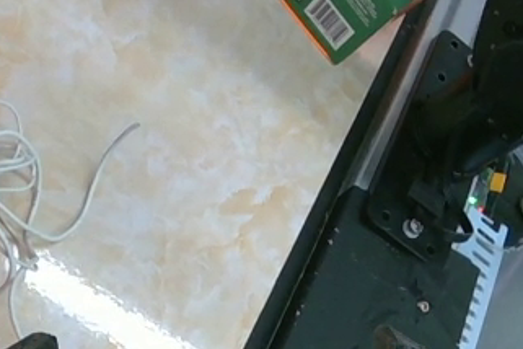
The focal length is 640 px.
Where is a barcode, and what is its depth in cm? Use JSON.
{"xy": [321, 12], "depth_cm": 42.9}
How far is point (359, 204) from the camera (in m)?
0.42
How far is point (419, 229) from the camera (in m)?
0.42
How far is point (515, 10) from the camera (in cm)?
34.2
